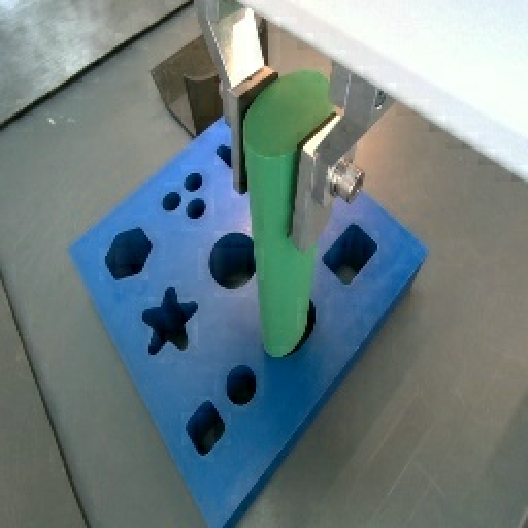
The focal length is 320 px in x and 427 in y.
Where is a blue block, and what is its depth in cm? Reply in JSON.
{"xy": [225, 411], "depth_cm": 22.8}
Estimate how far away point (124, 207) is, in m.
0.313
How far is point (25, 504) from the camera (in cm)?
23.2
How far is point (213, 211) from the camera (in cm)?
30.2
